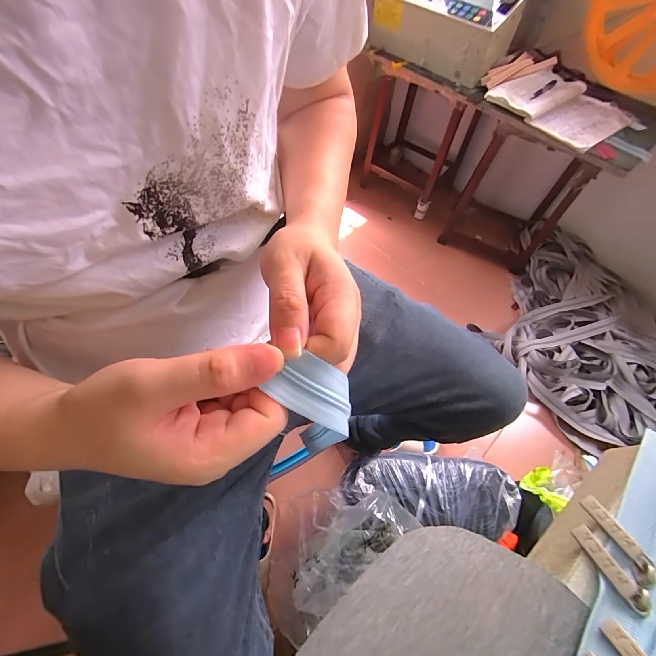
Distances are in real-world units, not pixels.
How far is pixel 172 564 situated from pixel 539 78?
1.281 m

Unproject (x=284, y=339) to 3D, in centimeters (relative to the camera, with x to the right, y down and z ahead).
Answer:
(-2.5, 0.7, 17.3)

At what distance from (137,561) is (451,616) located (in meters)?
0.276

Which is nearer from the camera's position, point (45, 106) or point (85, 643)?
point (45, 106)

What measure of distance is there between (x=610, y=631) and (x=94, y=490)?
1.294ft

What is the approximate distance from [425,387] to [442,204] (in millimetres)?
1124

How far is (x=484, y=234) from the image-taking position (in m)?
1.230

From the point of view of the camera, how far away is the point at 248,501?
0.348 m

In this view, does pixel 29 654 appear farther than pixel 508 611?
Yes

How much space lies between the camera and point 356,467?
0.764m

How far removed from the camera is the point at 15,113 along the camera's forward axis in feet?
0.495

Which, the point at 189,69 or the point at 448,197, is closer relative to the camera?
the point at 189,69

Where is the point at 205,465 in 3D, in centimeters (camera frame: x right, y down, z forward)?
(-6.0, 6.8, 15.1)

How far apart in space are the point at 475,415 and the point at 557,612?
0.874 ft

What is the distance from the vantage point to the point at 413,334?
1.312ft

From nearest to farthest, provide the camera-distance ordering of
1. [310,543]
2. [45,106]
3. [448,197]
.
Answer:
[45,106] < [310,543] < [448,197]

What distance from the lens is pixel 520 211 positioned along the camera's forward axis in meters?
1.244

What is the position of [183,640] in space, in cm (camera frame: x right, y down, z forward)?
(-12.8, 27.8, 27.0)

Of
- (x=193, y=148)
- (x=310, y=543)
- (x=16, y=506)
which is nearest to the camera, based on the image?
(x=193, y=148)

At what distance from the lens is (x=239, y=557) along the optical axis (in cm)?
32.4

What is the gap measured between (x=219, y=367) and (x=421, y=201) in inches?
50.10

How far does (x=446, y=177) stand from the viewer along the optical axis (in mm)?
1311

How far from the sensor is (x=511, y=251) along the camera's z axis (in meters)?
1.191
